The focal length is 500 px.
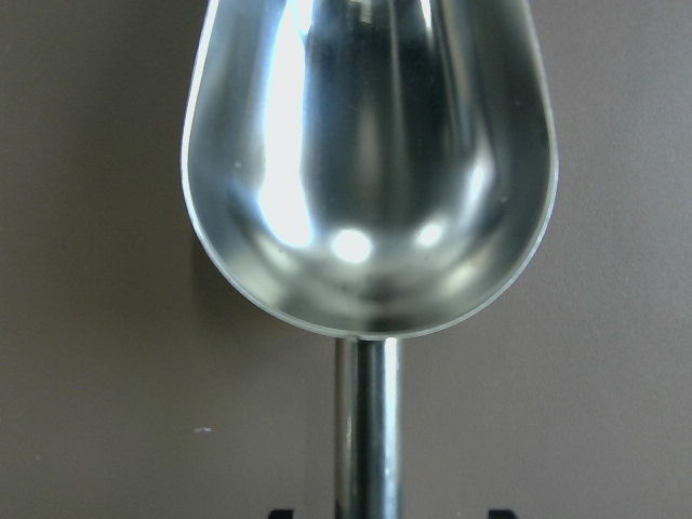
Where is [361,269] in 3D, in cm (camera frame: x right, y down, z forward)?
(0.4, 0.3, 13.9)

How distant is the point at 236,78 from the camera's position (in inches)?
5.29

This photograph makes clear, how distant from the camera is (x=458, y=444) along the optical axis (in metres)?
0.182

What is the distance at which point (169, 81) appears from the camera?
6.60 inches

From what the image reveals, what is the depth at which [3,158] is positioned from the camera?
169 mm

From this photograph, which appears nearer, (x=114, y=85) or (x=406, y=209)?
(x=406, y=209)

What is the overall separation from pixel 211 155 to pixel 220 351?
7.6 cm

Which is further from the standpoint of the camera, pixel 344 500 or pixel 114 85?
pixel 114 85

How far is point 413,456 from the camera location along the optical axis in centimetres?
18.2

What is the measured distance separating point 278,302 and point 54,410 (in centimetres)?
10.9

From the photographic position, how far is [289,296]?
0.129 m

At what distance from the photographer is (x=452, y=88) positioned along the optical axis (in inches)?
5.70

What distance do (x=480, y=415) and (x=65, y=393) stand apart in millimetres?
148

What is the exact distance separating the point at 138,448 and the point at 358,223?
116 millimetres

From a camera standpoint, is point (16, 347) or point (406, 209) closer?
point (406, 209)

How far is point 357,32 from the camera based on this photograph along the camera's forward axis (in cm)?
14.5

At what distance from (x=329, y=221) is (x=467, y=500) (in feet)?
0.389

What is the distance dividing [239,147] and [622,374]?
15.4 cm

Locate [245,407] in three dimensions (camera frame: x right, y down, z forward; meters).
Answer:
(-0.036, 0.053, 0.178)

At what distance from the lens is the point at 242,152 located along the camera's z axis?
5.36 inches

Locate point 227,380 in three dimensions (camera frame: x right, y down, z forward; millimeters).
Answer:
(-42, 43, 177)
